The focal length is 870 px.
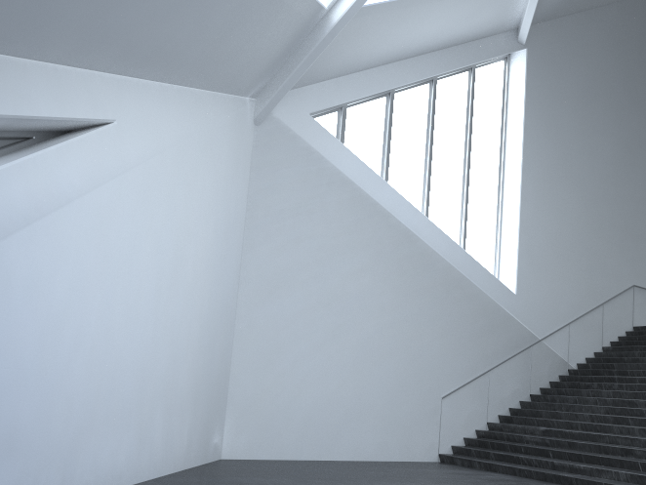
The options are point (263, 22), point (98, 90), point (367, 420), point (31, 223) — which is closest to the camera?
point (31, 223)

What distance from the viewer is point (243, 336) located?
14302 millimetres

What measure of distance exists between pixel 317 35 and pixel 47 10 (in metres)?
7.35

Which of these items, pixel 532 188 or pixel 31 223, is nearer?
pixel 31 223

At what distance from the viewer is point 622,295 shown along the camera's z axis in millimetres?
22400

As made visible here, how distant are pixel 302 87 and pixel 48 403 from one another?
9503 mm

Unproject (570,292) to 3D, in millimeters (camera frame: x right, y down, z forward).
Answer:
(5999, 1207, 20807)

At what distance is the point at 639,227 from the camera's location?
76.3 ft

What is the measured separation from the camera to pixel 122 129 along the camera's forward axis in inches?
348

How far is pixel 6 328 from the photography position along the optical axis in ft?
21.2

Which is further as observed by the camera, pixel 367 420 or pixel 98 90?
pixel 367 420

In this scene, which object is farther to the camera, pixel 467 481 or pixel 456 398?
pixel 456 398

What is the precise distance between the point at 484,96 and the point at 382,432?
8.43 meters

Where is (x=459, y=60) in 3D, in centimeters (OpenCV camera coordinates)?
(294, -394, 1863)

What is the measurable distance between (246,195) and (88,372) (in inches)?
267

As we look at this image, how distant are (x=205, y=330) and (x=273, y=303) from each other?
2.60 meters

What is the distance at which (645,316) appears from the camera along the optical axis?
2313cm

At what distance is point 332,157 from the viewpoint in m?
15.9

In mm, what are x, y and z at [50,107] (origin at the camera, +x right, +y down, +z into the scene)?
(-2303, -1137, 7395)

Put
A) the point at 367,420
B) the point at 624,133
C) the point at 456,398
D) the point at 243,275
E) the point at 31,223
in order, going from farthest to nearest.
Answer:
the point at 624,133, the point at 456,398, the point at 367,420, the point at 243,275, the point at 31,223

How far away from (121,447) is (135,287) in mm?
1680

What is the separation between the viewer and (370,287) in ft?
53.6

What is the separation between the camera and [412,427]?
16.8 m
